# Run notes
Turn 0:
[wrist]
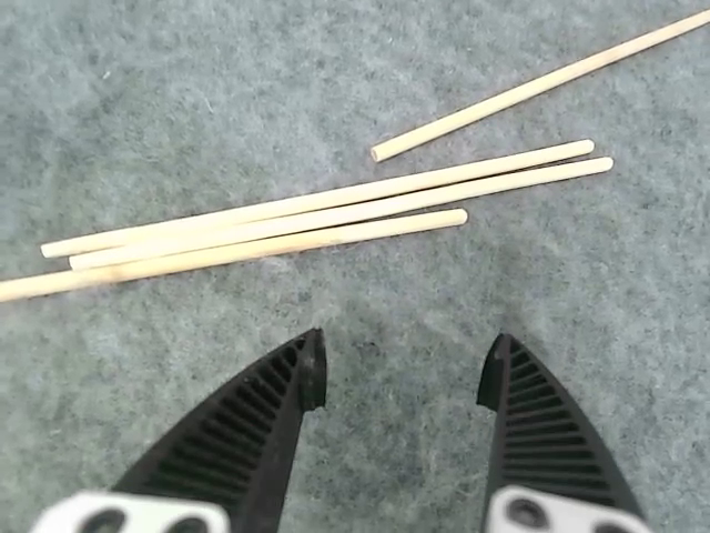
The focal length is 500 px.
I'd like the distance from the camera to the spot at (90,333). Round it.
~15 centimeters.
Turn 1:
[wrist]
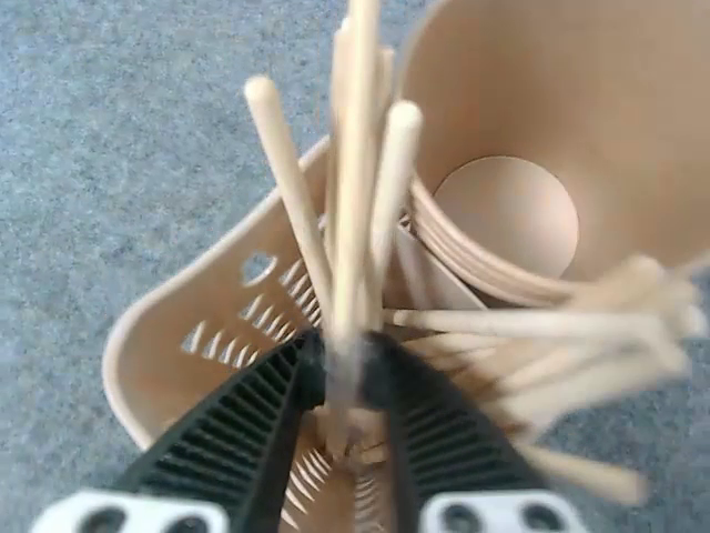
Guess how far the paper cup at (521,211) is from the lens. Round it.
~27 centimeters.
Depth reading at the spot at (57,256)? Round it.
~31 centimeters.
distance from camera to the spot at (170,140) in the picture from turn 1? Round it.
~33 centimeters.
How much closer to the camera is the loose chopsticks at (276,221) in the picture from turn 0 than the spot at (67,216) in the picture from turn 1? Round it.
16 centimeters.
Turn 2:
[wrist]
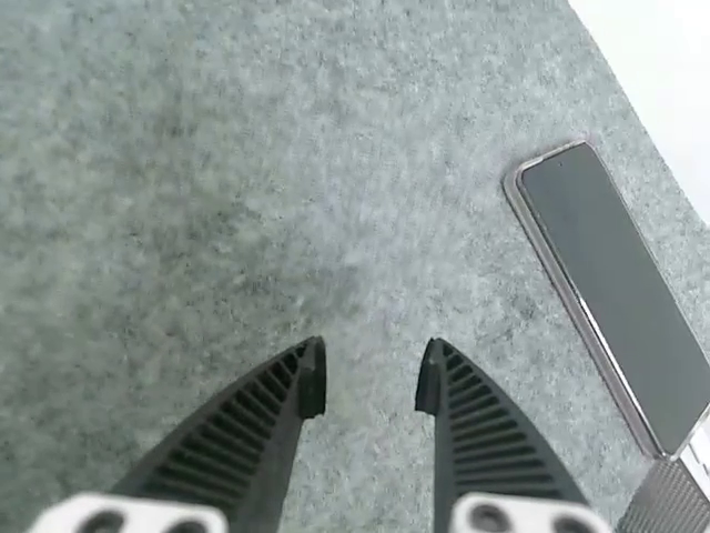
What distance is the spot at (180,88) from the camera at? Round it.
~20 centimeters.
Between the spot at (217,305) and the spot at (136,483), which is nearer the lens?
The spot at (136,483).
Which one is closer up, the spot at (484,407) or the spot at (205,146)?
The spot at (484,407).
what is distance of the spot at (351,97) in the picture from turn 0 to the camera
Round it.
~18 centimeters.
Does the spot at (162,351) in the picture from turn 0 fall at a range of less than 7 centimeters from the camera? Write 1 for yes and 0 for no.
0
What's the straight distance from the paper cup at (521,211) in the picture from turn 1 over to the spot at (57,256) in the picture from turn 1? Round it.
~28 centimeters.
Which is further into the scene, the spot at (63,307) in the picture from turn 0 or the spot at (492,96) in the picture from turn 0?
The spot at (492,96) in the picture from turn 0.
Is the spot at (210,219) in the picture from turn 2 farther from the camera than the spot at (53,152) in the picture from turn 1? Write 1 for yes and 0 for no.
0
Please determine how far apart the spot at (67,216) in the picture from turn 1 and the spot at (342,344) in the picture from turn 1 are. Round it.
~27 centimeters.
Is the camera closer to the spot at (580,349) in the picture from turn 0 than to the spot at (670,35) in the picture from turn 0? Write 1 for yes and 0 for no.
1
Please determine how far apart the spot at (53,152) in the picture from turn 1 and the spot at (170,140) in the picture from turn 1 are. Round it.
~8 centimeters.
